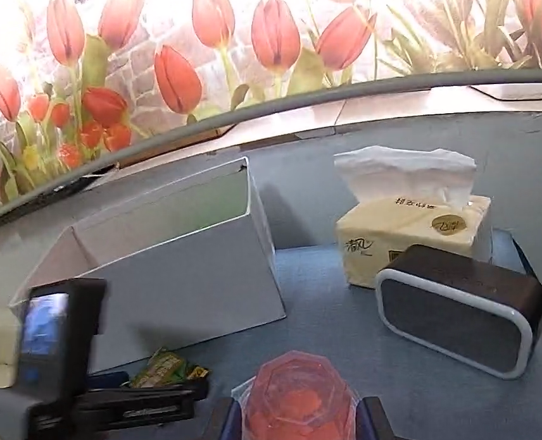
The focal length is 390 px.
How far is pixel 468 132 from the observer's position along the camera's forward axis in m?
0.461

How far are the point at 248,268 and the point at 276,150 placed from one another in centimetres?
24.5

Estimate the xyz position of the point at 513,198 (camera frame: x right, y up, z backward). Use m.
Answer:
(0.335, 0.047, -0.474)

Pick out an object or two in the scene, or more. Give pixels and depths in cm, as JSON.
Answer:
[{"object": "dark speaker", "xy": [460, 315], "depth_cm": 25.5}, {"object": "pink jelly cup", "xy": [299, 423], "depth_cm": 10.1}, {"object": "blue tablecloth", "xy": [460, 429], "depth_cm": 22.0}, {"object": "tissue pack", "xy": [413, 236], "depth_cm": 32.2}]

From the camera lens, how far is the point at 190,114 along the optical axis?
20.34 inches

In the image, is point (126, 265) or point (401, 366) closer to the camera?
point (401, 366)

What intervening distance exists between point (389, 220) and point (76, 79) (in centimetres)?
50.7

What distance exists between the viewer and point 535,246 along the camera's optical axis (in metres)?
0.491

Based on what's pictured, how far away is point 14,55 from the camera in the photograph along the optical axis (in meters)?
0.536

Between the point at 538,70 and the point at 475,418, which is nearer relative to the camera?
the point at 475,418

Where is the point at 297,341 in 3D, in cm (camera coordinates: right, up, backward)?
(2.5, -11.4, -35.2)

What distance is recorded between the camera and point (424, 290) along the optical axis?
0.275 m

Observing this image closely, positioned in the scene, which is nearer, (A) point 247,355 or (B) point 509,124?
(A) point 247,355

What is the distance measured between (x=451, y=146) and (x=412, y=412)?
0.362m

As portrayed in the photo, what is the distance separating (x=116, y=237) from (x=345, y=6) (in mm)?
437

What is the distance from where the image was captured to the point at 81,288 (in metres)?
0.233

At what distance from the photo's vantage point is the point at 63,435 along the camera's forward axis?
0.188m

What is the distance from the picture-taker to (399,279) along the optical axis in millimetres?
291
